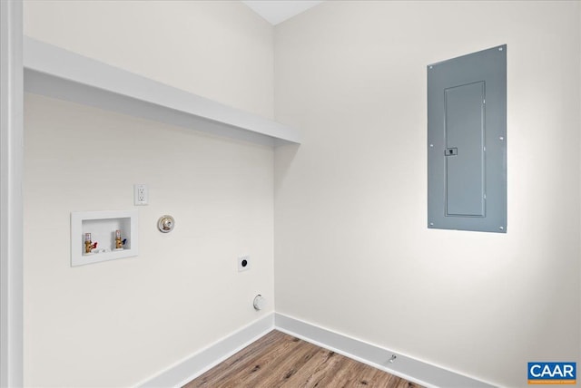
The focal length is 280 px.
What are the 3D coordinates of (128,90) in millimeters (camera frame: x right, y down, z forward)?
(-682, -437, 1183)

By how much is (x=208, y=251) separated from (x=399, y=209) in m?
1.26

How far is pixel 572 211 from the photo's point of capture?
1284mm

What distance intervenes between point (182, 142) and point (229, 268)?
0.92 metres

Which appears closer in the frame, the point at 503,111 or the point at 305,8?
the point at 503,111

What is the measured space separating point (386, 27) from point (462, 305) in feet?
5.72

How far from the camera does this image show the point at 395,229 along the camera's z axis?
178 cm

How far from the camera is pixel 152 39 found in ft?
5.10

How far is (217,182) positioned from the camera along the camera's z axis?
6.24 ft

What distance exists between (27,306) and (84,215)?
411mm

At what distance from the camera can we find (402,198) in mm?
1745

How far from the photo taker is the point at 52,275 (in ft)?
3.97

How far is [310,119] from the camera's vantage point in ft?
7.03

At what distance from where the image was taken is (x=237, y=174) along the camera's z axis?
205 cm

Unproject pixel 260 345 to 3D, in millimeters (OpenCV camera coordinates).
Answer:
(-225, 1123, 2076)

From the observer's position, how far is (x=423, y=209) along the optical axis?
168 centimetres

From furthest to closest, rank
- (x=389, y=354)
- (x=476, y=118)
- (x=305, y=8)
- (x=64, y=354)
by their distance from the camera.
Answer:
1. (x=305, y=8)
2. (x=389, y=354)
3. (x=476, y=118)
4. (x=64, y=354)

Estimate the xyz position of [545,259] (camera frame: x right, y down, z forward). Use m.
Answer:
(1.22, 0.32, 1.35)

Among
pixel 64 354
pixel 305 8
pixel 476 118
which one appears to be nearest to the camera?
pixel 64 354

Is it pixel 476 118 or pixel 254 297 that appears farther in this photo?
pixel 254 297

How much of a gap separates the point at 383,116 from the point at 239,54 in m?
1.14

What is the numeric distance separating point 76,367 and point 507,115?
2.40 meters
